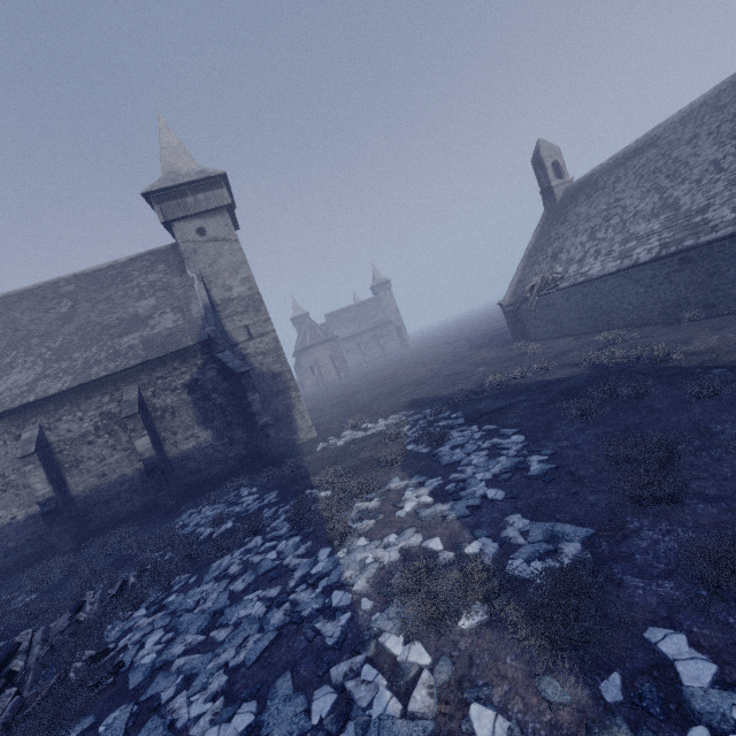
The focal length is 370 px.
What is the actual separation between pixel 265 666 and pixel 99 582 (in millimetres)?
8319

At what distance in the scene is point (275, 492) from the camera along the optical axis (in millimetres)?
13383

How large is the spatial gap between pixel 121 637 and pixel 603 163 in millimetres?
31157

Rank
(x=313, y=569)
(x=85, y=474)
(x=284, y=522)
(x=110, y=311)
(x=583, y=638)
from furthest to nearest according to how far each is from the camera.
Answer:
(x=110, y=311), (x=85, y=474), (x=284, y=522), (x=313, y=569), (x=583, y=638)

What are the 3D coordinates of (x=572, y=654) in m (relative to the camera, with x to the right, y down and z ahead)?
(2.05, 2.88, 3.70)

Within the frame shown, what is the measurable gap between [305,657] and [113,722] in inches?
117

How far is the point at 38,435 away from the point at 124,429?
10.7ft

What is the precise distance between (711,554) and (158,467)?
59.3 feet

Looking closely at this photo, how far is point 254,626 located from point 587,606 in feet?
17.1

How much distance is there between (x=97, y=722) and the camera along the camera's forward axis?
554cm

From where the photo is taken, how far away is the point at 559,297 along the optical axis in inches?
862

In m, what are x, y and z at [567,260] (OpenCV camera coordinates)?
(11.89, -6.41, 21.92)

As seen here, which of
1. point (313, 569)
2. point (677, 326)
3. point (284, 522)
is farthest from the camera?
point (677, 326)

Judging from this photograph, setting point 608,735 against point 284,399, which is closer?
point 608,735

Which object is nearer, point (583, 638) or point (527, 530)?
point (583, 638)

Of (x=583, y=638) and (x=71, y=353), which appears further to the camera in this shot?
(x=71, y=353)

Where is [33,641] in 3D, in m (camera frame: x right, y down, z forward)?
(-7.27, 5.94, 8.01)

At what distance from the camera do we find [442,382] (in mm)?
22922

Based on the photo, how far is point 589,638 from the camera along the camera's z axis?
392cm

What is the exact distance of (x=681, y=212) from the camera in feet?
50.9

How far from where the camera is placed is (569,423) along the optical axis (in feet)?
31.9

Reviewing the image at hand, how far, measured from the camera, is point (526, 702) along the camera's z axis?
3.66 metres

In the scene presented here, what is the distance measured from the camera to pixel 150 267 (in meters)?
20.2
